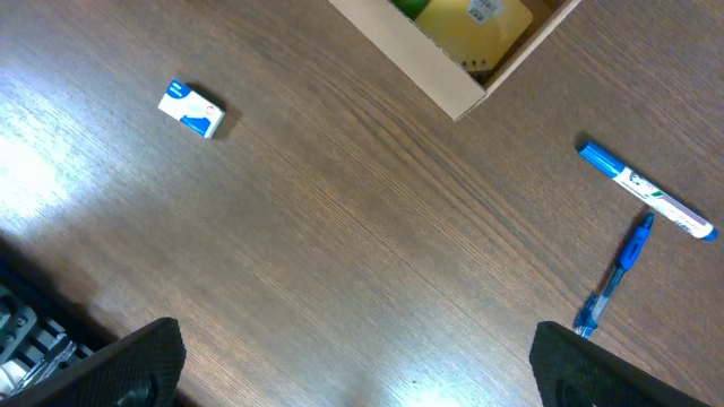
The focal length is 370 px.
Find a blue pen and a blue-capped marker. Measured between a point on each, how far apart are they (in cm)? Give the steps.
Blue pen: at (592, 310), depth ≈ 33.6 cm
Blue-capped marker: at (604, 162), depth ≈ 31.9 cm
Offset in the image plane ≈ 13.5 cm
Depth offset = 33.6 - 31.9 = 1.7 cm
Distance = √(offset in the image plane² + depth offset²) = √(13.5² + 1.7²) = 13.6 cm
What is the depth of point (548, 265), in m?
0.339
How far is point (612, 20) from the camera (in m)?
0.325
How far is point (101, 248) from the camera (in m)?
0.360
